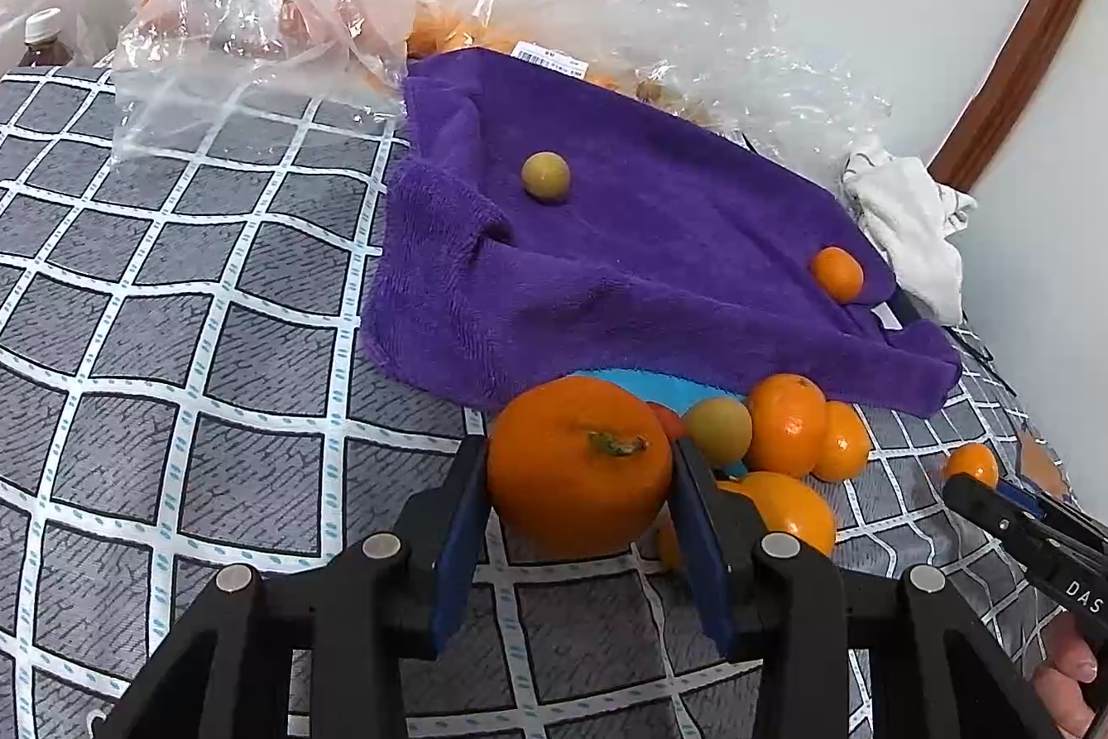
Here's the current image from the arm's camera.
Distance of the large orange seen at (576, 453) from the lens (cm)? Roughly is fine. 10 centimetres
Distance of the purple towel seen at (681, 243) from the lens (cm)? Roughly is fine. 28 centimetres
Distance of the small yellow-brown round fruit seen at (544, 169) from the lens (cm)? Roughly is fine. 23 centimetres
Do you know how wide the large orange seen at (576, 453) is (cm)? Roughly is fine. 4 centimetres
